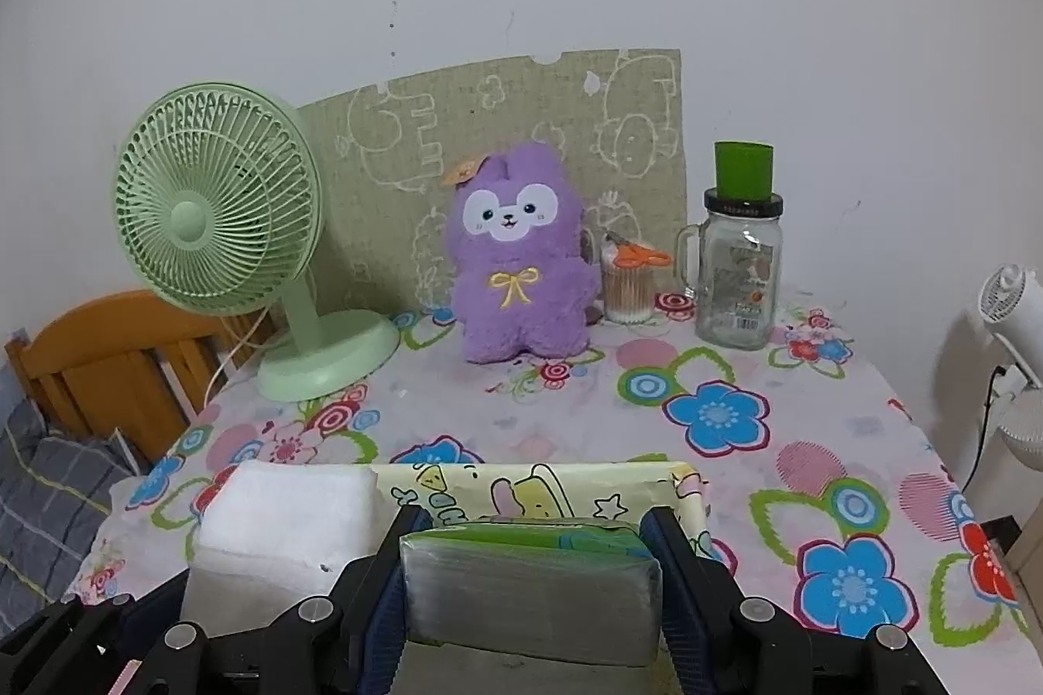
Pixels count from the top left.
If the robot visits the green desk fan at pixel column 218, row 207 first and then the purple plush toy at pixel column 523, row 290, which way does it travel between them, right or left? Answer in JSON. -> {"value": "right"}
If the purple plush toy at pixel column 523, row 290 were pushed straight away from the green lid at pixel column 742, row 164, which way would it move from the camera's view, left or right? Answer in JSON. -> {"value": "left"}
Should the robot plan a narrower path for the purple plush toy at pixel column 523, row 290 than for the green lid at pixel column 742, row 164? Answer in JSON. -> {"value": "no"}
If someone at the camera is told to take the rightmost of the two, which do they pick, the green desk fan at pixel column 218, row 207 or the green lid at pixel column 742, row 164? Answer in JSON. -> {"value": "the green lid"}
